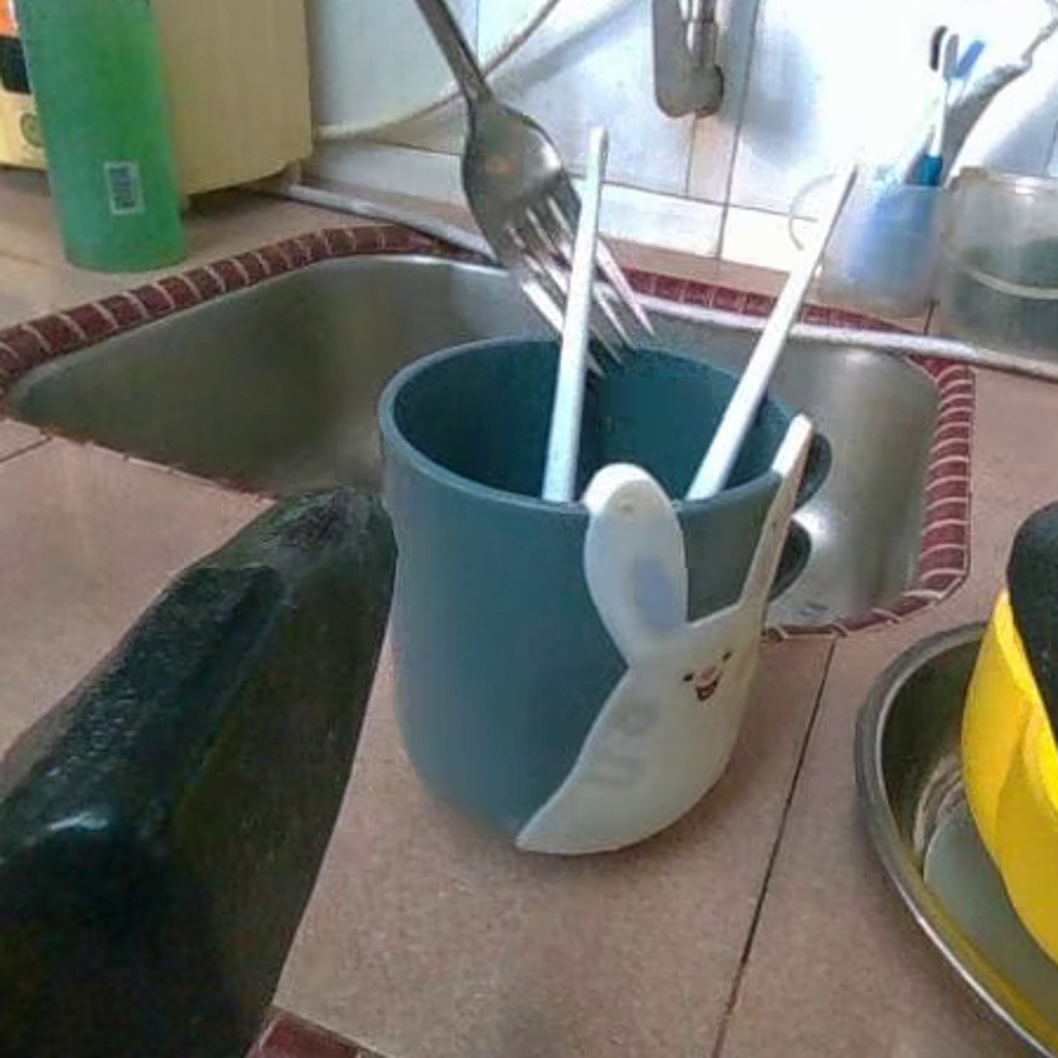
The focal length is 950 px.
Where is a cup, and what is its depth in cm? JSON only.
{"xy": [524, 726], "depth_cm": 17.7}
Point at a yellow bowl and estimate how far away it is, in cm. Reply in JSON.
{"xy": [1021, 804], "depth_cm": 16.0}
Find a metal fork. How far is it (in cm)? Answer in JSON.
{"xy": [524, 203], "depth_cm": 25.8}
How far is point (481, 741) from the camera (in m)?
0.183
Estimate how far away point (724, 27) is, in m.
0.600
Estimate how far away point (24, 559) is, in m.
0.287
